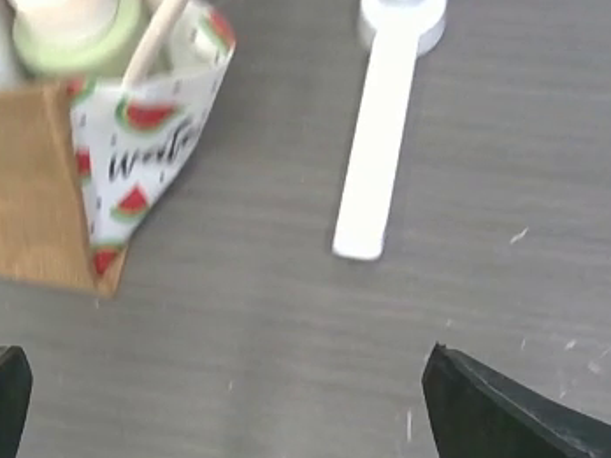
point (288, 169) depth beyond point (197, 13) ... 0.086 metres
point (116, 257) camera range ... 0.438 metres
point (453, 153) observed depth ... 0.462 metres
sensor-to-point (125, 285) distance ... 0.434 metres
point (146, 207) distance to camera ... 0.431 metres
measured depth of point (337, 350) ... 0.411 metres
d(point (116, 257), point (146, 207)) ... 0.039 metres
